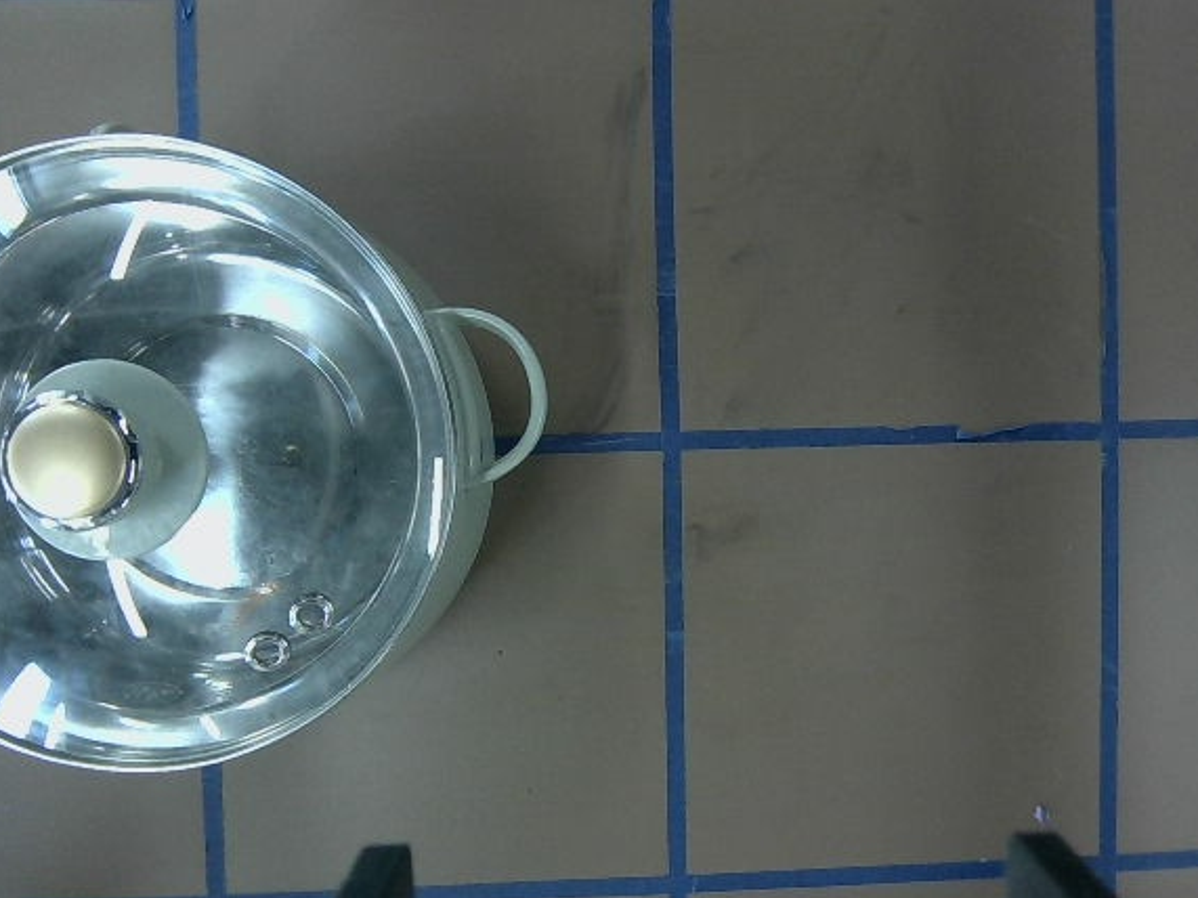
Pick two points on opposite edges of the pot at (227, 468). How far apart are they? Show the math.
Real size ≈ 22.2 cm
Edges: (249, 160), (249, 750)
Size in the image = 750 - 160 = 590 px
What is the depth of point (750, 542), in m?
0.512
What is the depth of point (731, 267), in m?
0.505
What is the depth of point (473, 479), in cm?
39.1
